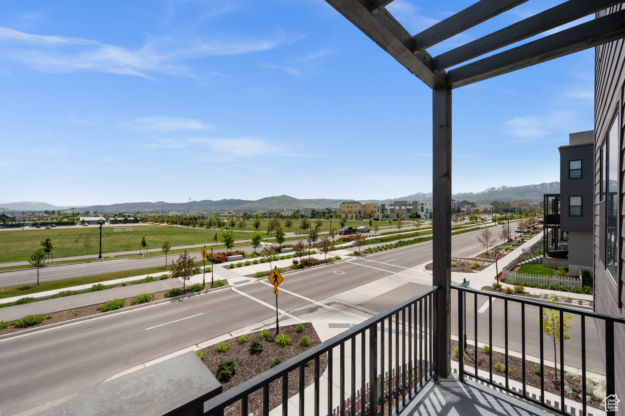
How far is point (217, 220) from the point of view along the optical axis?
7194cm

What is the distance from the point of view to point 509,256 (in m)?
21.3

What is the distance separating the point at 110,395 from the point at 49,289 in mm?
19480

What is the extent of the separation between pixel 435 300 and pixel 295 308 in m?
8.57

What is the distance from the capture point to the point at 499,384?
2.74 m

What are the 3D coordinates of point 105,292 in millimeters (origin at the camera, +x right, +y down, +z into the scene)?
(-10867, 4443, 13508)

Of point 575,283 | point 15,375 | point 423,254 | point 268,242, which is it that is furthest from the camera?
point 268,242

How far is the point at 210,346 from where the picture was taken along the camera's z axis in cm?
757

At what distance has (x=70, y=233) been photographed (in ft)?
164

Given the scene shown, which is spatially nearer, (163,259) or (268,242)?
(163,259)

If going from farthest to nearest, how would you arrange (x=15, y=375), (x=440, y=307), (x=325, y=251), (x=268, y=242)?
1. (x=268, y=242)
2. (x=325, y=251)
3. (x=15, y=375)
4. (x=440, y=307)

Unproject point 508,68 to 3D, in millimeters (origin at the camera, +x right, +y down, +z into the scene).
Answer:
(1872, -1332, 2449)

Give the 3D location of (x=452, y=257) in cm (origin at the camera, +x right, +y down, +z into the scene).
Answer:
(1234, 439, 2267)

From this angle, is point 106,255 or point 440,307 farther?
point 106,255

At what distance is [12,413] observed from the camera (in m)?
5.41

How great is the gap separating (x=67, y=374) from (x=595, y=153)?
48.1 ft

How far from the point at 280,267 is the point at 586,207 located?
703 inches

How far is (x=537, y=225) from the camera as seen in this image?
5109 cm

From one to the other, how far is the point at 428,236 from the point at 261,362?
3094cm

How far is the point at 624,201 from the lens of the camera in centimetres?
264

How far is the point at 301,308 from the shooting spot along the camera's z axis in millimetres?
10594

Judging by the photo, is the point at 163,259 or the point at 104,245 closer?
the point at 163,259

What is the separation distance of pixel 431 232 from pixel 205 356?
3727 cm
